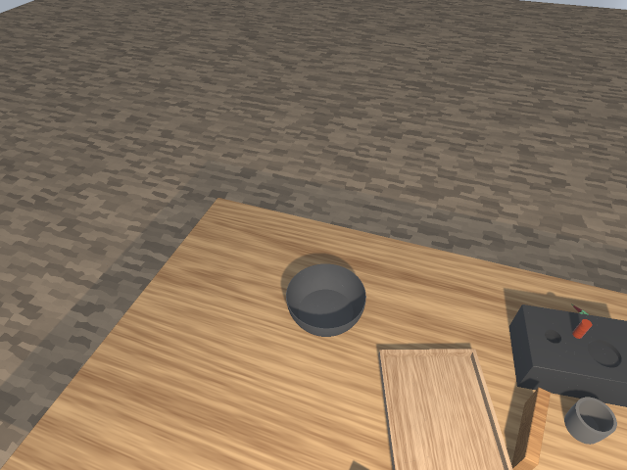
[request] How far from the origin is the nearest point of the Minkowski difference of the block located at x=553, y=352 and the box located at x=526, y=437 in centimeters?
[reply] 2.2
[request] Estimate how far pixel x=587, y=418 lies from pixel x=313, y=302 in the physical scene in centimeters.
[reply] 39.9
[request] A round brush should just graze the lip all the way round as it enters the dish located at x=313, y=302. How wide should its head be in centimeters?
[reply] 11.9
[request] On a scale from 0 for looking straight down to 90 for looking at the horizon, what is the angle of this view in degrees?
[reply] 45
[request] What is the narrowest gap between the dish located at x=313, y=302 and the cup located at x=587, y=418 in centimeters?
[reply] 28.8
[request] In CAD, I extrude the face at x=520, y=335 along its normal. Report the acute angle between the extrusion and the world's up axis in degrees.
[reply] 90
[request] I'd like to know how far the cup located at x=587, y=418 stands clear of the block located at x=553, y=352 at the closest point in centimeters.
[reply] 1.6
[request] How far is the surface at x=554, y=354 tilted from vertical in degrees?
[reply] 90
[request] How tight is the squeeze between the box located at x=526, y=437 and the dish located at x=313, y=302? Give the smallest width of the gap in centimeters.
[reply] 24.1
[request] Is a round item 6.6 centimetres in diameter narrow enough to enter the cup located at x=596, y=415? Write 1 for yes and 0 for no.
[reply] 0
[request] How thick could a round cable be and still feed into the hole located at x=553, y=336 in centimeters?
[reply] 2.1
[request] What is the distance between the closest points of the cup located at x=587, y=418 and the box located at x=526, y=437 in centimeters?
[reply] 3.3
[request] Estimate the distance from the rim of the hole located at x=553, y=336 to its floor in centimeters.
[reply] 1.1
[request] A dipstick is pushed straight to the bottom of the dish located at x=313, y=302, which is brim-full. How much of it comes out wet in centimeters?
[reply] 4.5
